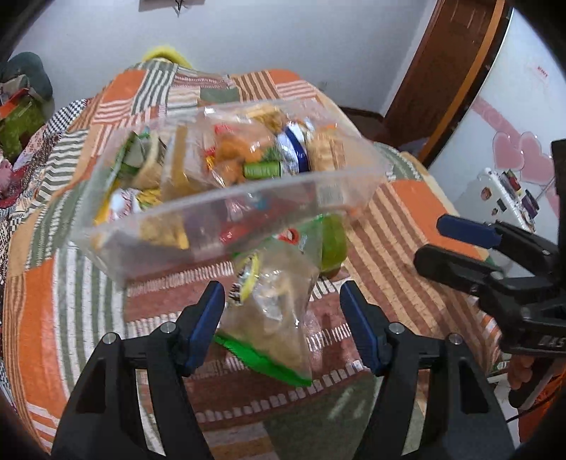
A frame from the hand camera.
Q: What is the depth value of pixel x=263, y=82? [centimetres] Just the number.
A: 55.9
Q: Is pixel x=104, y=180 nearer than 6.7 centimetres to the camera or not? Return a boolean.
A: false
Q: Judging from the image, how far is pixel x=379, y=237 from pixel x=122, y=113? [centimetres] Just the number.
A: 62.0
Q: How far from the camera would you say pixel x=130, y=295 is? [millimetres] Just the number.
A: 146
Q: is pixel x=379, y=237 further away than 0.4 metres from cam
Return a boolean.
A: false
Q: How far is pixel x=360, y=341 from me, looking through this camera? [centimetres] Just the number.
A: 8.0
